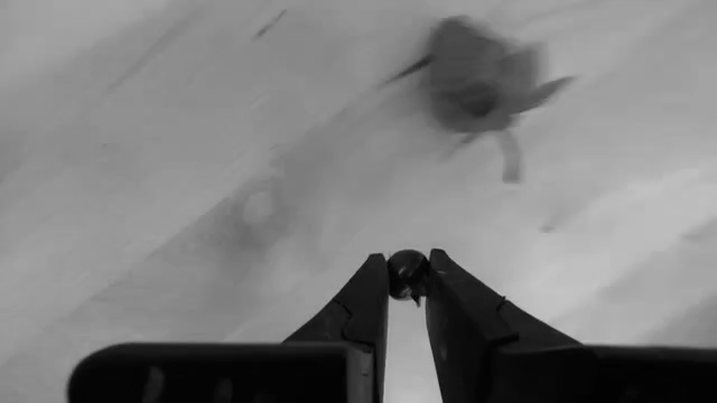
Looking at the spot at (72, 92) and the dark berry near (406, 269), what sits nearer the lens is the dark berry near (406, 269).
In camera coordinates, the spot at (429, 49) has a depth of 125 mm.
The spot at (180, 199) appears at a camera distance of 133 mm.
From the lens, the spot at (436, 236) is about 156 mm away.
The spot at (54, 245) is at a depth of 132 mm.
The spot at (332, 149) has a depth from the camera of 135 mm.
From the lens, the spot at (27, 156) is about 118 mm away.
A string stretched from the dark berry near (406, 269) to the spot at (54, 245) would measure 131 mm.
